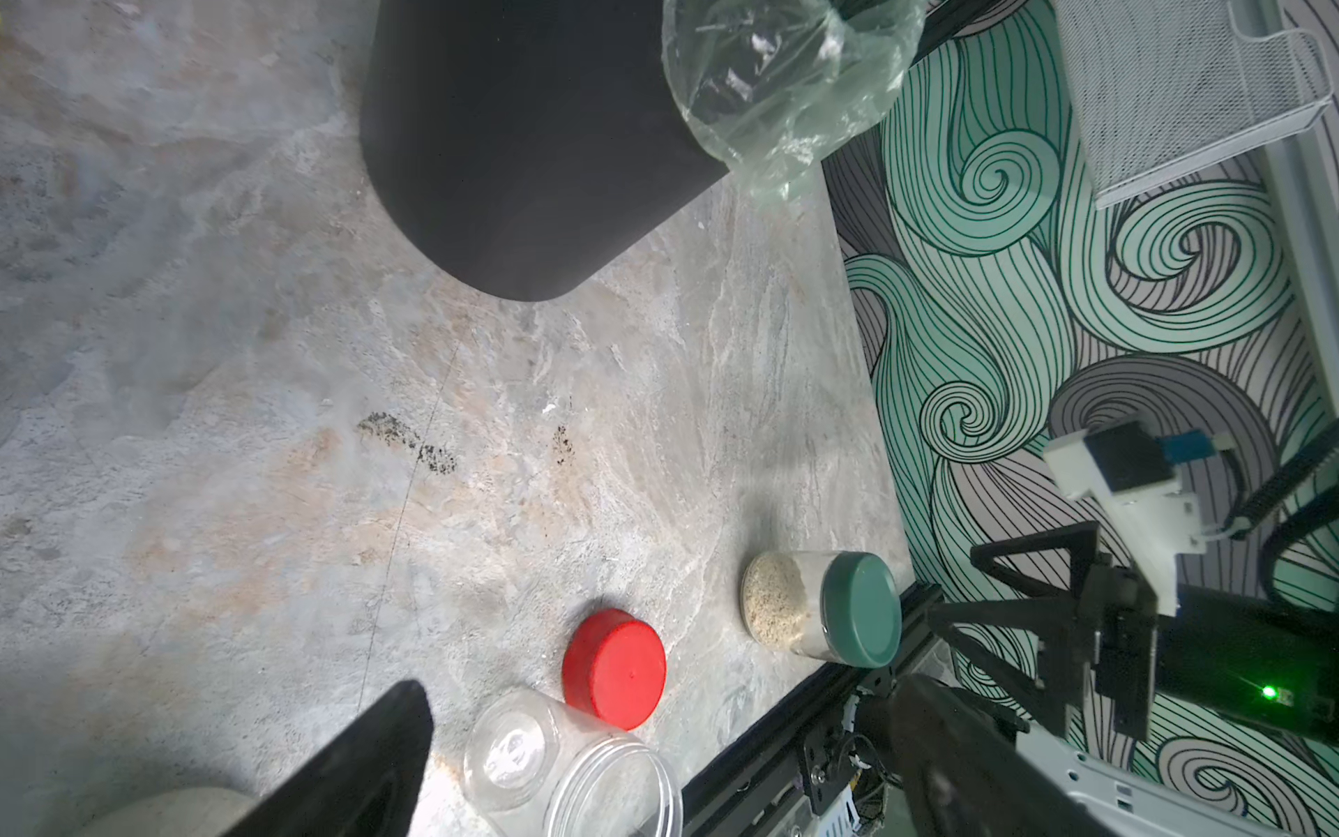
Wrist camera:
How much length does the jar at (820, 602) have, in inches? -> 5.1 inches
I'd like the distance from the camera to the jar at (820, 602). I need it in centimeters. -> 37.0 centimeters
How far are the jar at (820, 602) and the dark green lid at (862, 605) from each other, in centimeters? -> 3.1 centimeters
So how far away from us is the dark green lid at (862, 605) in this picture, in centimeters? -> 36.0 centimeters
